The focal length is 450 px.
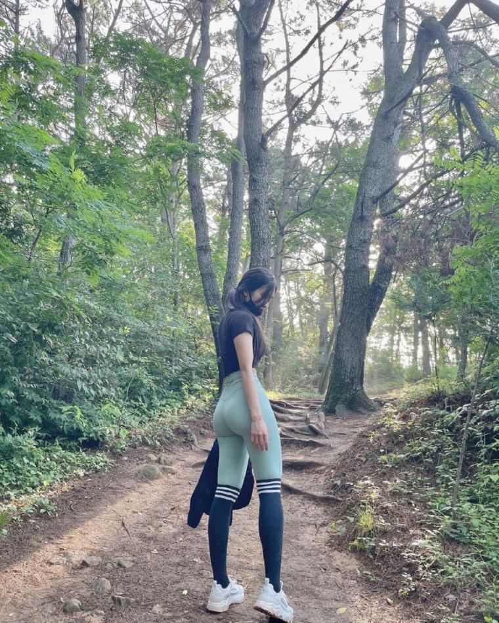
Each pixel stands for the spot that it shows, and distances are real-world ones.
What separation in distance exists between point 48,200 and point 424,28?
344 inches

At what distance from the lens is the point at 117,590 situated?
2959 millimetres

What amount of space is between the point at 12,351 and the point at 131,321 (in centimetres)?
225

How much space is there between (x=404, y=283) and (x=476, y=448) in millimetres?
4777

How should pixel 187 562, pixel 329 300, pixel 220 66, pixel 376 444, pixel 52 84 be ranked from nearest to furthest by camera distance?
pixel 187 562 → pixel 376 444 → pixel 52 84 → pixel 220 66 → pixel 329 300

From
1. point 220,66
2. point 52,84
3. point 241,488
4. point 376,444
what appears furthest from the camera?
point 220,66

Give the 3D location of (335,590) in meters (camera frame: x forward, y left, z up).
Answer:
(3.11, -0.60, -1.95)

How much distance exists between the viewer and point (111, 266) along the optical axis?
684 cm

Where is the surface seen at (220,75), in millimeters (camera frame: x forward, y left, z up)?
(14992, 982, 7952)

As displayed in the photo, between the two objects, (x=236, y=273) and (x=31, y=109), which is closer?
(x=31, y=109)

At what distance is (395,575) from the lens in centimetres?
313

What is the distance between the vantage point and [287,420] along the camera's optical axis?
898cm

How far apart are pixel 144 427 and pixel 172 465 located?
89cm

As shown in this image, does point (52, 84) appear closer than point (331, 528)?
No

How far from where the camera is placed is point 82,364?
6.23m

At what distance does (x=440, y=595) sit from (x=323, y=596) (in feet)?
2.47

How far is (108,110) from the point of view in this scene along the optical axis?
343 inches

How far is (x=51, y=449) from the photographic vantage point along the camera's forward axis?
5.27 metres

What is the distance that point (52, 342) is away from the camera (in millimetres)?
5332

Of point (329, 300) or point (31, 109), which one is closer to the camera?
point (31, 109)

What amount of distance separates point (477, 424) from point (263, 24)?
7.09 meters

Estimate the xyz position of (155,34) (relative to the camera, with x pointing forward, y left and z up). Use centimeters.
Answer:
(1359, 287, 845)

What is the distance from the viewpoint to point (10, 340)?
16.2ft
